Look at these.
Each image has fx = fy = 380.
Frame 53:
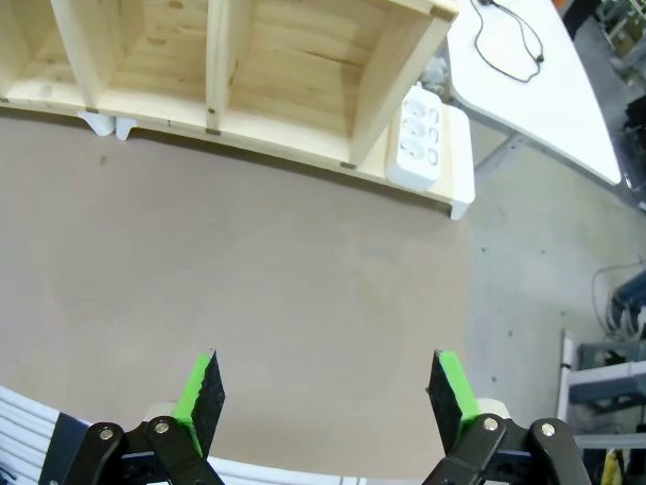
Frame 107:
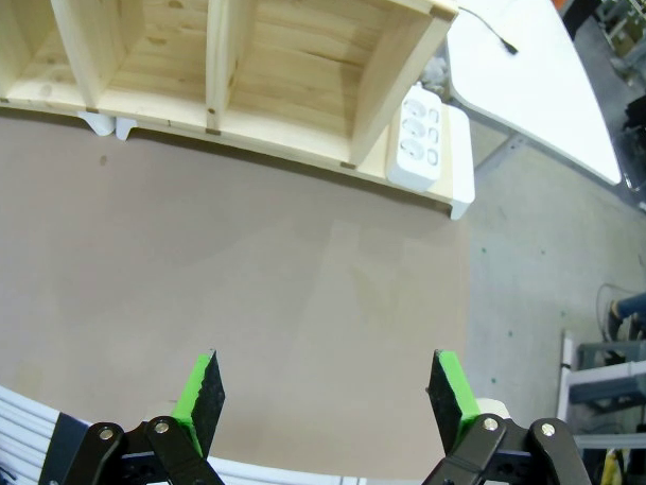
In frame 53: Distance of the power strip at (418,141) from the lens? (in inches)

It's 20.9in away.

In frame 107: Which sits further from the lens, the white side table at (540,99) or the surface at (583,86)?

That would be the surface at (583,86).

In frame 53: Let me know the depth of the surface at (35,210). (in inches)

Its depth is about 17.6in.

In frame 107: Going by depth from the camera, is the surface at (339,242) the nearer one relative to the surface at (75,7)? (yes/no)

no

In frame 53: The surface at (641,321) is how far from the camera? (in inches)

Approximately 79.5in.

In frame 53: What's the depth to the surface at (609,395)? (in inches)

I'd say 53.9in.

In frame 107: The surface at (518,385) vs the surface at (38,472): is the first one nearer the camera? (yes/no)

no

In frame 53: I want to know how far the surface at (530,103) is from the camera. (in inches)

The depth is 33.1in.

